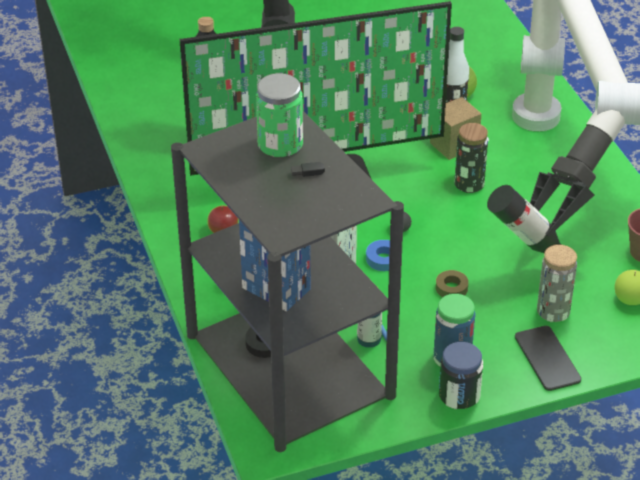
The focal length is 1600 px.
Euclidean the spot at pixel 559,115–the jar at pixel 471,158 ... 0.32 m
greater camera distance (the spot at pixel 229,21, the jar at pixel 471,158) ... the spot at pixel 229,21
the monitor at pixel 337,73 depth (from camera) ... 3.07 m
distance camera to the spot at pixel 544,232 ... 2.96 m
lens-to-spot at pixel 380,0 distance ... 3.76 m
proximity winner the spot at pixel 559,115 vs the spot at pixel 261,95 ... the spot at pixel 261,95
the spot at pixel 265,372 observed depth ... 2.87 m
